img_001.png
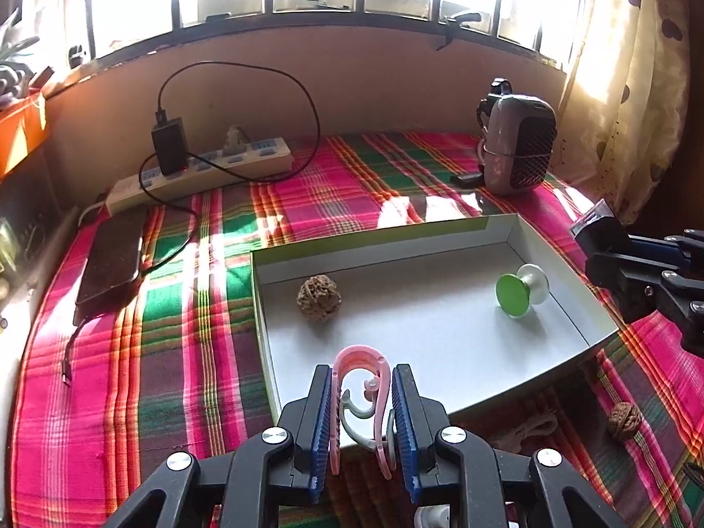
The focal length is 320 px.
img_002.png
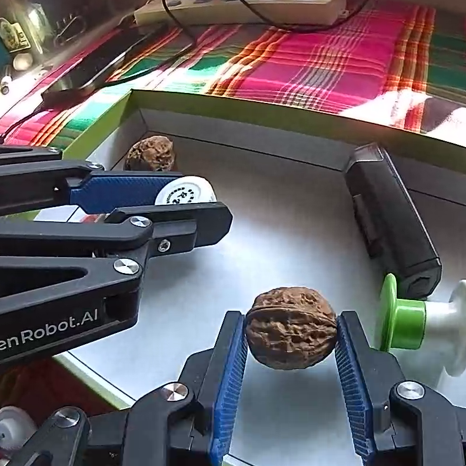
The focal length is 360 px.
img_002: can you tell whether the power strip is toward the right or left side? Right.
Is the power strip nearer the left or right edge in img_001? Left.
